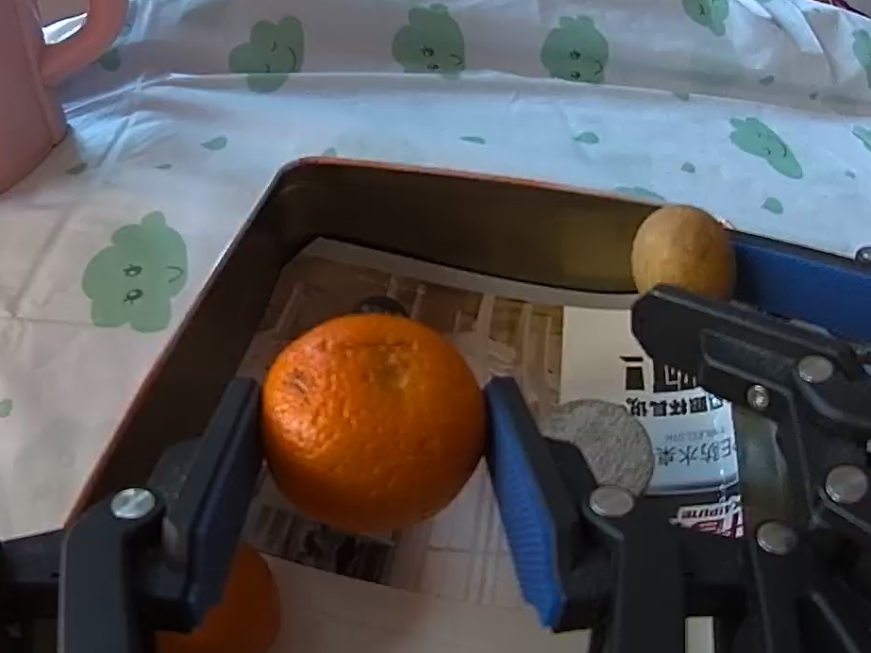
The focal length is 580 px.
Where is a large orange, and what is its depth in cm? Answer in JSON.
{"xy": [370, 399], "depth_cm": 10.1}
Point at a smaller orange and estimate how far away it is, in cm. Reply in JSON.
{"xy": [239, 629], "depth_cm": 9.7}
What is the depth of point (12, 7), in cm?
24.1
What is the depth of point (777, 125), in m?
0.30
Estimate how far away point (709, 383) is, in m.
0.10
